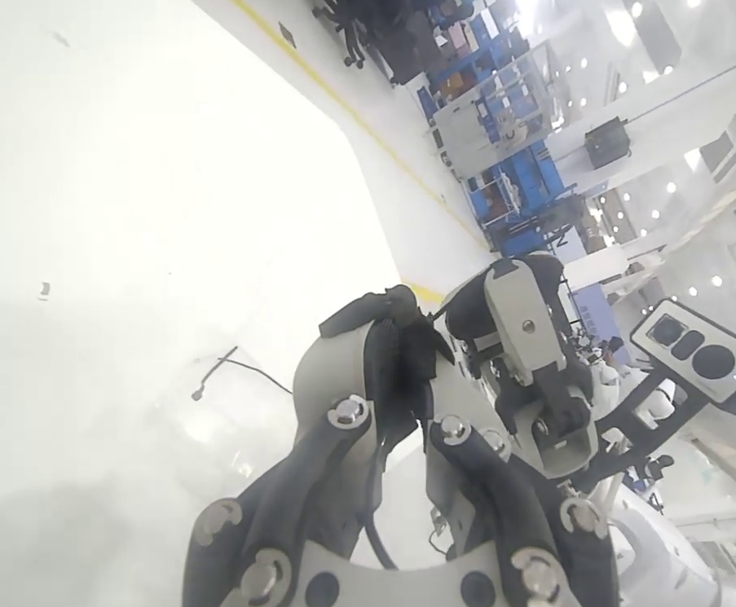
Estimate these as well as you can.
* **d_depth(point (274, 42), point (341, 437)):** 221.2cm
* **line length point (274, 42) to point (412, 63):** 208.5cm
* **point (341, 437) ↔ point (505, 31) distance:** 628.4cm
